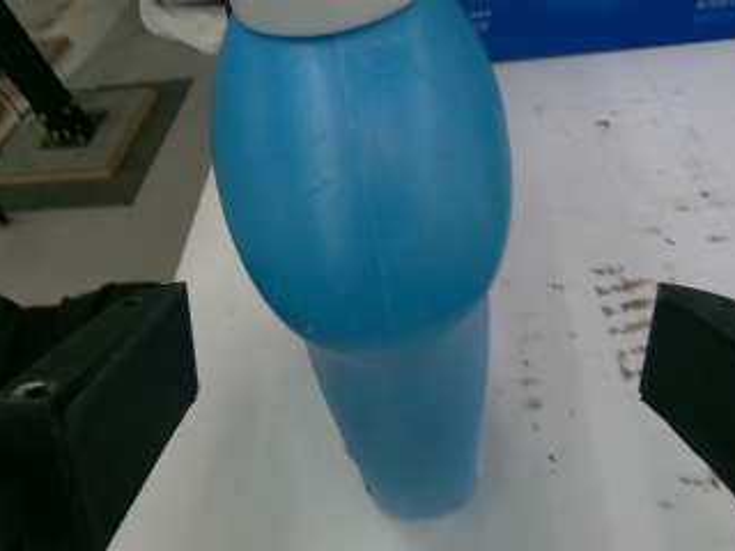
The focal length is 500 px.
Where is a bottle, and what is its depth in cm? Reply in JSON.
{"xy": [364, 154], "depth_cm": 7.0}
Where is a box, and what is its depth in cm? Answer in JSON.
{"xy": [524, 28], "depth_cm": 34.4}
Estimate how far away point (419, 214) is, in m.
0.072
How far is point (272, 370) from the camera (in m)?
0.239
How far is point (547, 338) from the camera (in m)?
0.228
